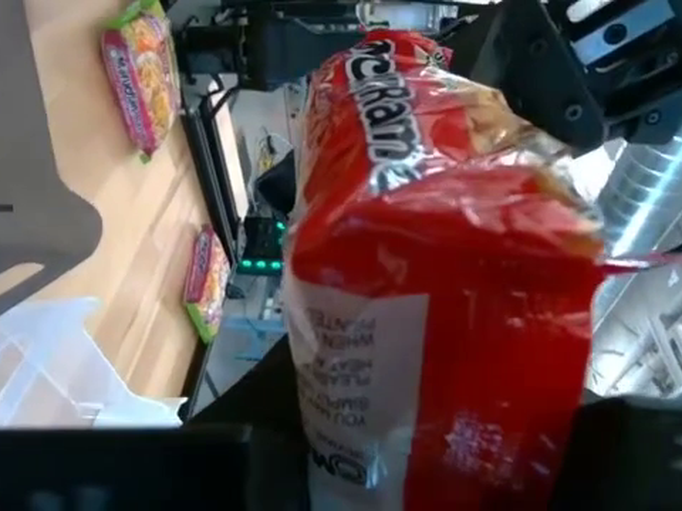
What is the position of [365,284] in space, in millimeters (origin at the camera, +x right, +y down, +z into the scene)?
(3, 4, 58)

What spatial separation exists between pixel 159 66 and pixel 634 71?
0.410 meters

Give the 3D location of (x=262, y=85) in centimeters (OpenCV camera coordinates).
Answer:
(-9.7, -20.6, 55.7)

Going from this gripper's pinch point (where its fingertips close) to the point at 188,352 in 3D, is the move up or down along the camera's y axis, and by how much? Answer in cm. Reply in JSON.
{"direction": "down", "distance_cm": 12.1}

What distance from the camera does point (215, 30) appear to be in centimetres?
54.6

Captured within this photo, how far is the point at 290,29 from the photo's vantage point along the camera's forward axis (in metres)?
0.523

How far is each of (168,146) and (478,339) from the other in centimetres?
56.7

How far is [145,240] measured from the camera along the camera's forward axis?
51.4 centimetres

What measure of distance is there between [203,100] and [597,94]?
0.522 metres

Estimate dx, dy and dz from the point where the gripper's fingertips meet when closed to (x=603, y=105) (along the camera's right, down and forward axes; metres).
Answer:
(0.098, -0.079, 0.078)

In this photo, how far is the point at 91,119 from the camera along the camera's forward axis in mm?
399

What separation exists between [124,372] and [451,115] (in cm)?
49.7

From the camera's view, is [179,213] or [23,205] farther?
[179,213]

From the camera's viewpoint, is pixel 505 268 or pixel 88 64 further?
pixel 88 64

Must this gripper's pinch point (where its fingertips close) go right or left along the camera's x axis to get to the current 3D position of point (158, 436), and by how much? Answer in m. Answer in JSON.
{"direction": "left", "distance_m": 0.020}

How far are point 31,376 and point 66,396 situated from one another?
0.050 meters

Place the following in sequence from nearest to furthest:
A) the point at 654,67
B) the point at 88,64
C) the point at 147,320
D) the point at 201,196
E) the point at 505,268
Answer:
the point at 505,268 → the point at 654,67 → the point at 88,64 → the point at 147,320 → the point at 201,196

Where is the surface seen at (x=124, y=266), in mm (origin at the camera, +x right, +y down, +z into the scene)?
(-227, 11, 471)

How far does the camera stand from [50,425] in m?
0.363

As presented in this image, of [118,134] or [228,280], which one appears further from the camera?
[228,280]

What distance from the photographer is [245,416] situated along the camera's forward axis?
60 millimetres

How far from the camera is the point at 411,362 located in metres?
0.060

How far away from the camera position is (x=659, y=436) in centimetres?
3.9

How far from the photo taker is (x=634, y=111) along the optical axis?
0.613 ft

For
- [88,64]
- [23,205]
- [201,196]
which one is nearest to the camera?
[23,205]

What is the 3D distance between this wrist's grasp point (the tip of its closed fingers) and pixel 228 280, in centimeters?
64.9

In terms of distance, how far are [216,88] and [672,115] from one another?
563 millimetres
